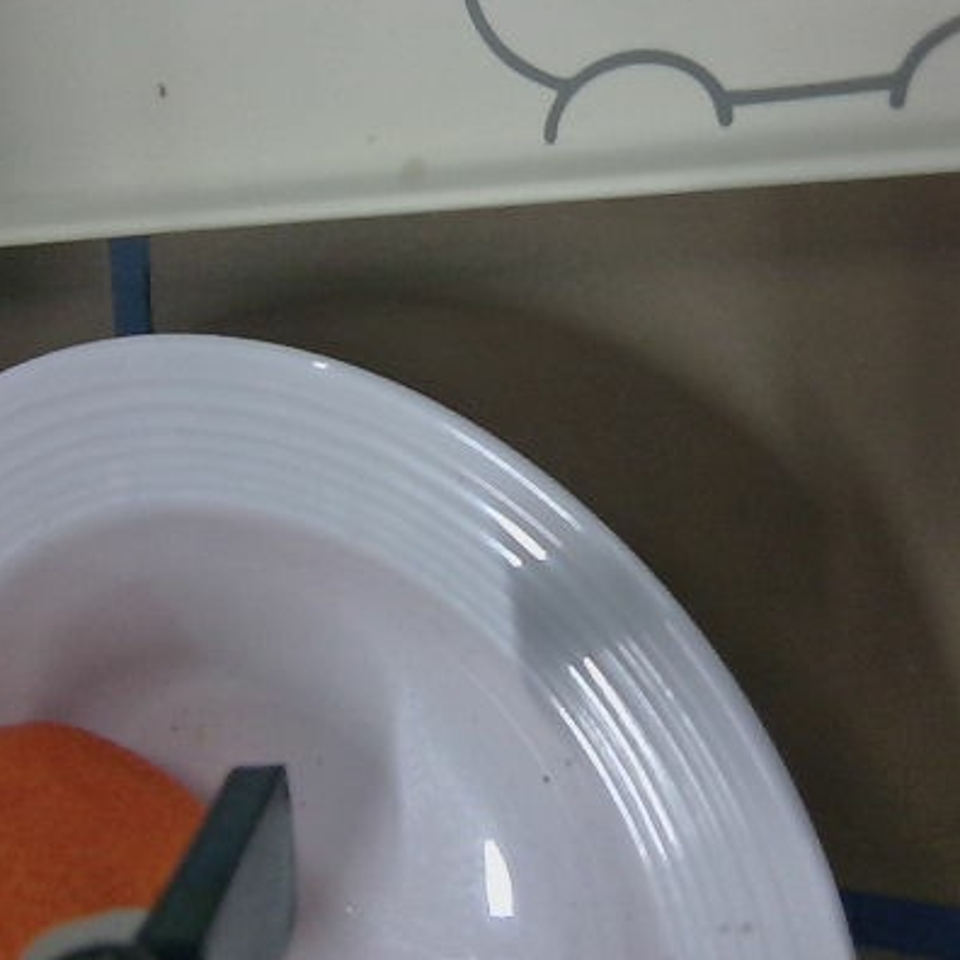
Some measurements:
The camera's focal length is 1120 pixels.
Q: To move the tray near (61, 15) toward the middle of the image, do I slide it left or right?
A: Right
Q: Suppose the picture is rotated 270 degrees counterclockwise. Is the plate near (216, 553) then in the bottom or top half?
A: Top
